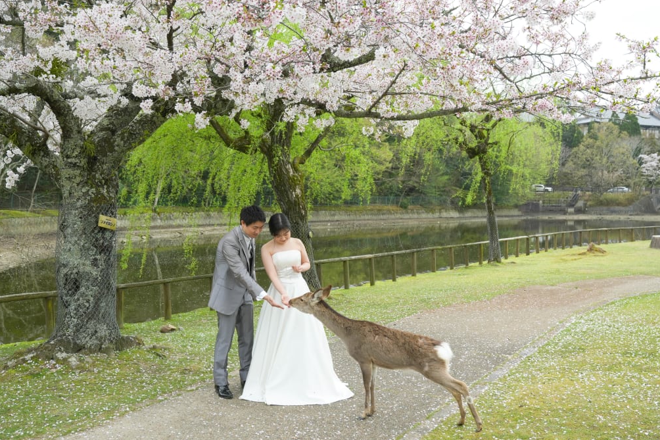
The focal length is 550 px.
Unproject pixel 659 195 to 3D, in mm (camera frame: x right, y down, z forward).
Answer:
(34843, -2571, 57976)

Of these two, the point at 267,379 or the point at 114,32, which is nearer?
the point at 267,379

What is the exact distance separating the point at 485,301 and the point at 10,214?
999 inches

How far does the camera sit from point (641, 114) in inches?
289

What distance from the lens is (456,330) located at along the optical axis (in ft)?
27.2

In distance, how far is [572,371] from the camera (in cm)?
595

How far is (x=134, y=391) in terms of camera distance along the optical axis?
558 cm

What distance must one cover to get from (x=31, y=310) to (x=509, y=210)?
51996mm

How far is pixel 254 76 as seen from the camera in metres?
7.03

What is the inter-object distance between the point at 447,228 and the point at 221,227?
19.2 meters

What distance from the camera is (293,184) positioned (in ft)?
35.6

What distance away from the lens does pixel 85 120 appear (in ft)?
29.0

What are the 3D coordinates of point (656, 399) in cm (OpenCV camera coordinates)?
(296, 163, 497)

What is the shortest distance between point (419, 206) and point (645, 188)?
27229 mm

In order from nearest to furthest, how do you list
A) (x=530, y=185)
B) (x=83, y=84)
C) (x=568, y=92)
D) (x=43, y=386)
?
(x=43, y=386), (x=568, y=92), (x=83, y=84), (x=530, y=185)

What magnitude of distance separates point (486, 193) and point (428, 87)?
11.8 metres

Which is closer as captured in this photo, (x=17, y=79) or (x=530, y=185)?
(x=17, y=79)

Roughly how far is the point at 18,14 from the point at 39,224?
2306 centimetres

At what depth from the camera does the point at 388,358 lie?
461 cm

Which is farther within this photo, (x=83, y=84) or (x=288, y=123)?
(x=288, y=123)

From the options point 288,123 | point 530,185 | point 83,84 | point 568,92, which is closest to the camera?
point 568,92

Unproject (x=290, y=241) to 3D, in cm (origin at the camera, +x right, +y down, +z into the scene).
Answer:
(-39, 21, 550)

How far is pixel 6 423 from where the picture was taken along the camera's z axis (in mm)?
4760
